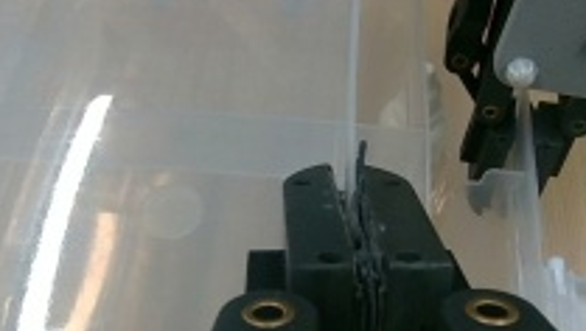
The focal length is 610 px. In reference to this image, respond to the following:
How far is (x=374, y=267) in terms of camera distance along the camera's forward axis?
0.087m

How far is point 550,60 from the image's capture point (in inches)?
4.97

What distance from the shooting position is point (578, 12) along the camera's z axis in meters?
0.121

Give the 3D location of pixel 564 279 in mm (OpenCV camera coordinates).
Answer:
(82, 34, 180)

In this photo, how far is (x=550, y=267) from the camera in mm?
184

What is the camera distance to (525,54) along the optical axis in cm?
12.6

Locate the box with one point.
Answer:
(354,102)

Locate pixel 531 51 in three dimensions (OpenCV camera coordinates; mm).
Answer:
(48, -23, 126)

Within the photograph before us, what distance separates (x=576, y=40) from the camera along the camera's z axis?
0.124 m

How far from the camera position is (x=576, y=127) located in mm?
196

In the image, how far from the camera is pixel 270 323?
7.3 centimetres
